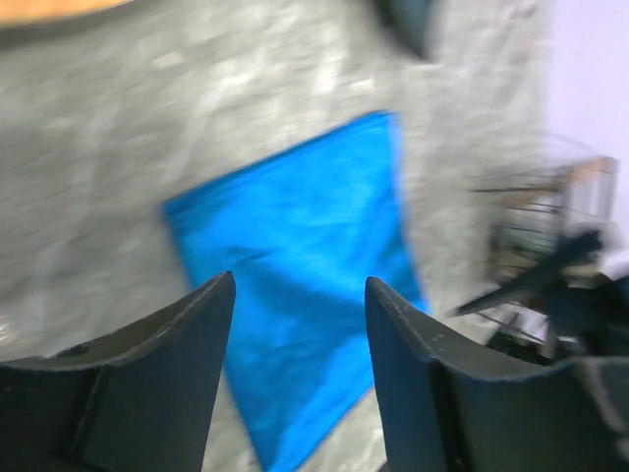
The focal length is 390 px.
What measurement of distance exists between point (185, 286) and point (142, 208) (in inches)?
2.12

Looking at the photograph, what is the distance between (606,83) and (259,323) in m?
0.810

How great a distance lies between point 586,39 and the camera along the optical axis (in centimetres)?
71.3

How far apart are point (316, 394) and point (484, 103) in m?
0.434

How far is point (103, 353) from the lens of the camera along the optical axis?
0.073 metres

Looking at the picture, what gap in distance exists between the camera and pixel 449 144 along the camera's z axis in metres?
0.462

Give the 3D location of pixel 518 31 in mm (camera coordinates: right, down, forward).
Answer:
(314, -315, 581)

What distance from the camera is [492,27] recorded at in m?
0.510

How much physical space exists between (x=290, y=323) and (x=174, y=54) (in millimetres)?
199

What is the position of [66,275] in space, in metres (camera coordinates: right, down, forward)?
(-0.121, 0.018, 0.186)

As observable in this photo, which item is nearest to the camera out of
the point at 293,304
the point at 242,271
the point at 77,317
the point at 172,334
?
the point at 172,334

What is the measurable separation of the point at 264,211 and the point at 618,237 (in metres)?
0.818

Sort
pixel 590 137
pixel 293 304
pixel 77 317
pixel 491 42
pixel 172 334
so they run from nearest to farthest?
pixel 172 334
pixel 77 317
pixel 293 304
pixel 491 42
pixel 590 137

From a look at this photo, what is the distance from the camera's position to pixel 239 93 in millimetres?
243

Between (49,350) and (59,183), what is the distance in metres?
0.081

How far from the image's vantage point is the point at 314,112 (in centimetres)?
29.2

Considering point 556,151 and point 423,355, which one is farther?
point 556,151

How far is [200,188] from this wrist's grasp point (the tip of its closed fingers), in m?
0.114

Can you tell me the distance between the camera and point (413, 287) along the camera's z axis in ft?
1.408

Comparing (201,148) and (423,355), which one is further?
(201,148)

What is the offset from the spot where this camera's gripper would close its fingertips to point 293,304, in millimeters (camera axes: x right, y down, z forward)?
(-9, 33, 150)

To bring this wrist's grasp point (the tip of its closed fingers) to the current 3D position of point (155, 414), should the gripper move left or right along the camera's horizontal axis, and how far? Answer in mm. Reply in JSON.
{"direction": "left", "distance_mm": 27}

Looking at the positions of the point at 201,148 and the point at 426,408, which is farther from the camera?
the point at 201,148

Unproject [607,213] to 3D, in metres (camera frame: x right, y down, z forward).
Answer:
(0.595, -0.050, 0.768)

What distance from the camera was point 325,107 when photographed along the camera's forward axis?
30.1cm

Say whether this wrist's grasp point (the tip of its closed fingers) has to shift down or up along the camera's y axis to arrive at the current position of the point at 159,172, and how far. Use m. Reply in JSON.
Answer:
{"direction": "up", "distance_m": 0.054}

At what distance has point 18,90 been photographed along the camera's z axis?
164 millimetres
